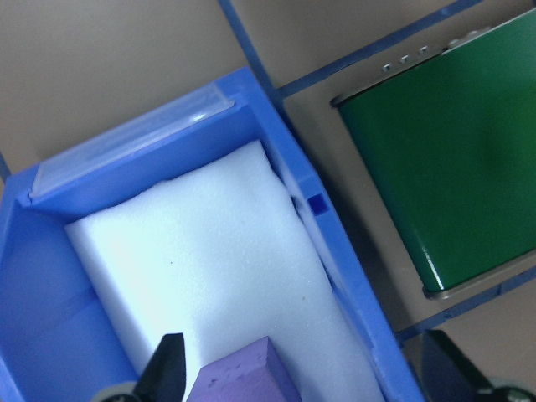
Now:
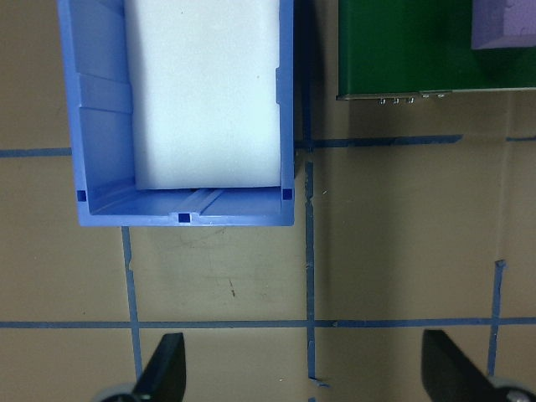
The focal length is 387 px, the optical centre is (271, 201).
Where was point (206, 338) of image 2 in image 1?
out of view
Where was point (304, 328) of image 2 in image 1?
out of view
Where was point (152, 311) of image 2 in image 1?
out of view
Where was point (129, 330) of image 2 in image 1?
out of view
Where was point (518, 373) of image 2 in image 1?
out of view
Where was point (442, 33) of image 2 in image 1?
out of view
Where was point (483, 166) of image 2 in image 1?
out of view
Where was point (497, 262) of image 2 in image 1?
out of view
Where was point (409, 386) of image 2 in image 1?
out of view
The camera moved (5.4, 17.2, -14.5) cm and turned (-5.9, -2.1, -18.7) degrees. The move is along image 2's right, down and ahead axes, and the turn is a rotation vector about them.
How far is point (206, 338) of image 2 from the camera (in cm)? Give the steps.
Match in image 1: out of view, so can't triangulate
Depth ≈ 53.1 cm
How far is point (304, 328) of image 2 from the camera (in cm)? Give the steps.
Match in image 1: out of view, so can't triangulate
Depth ≈ 51.9 cm
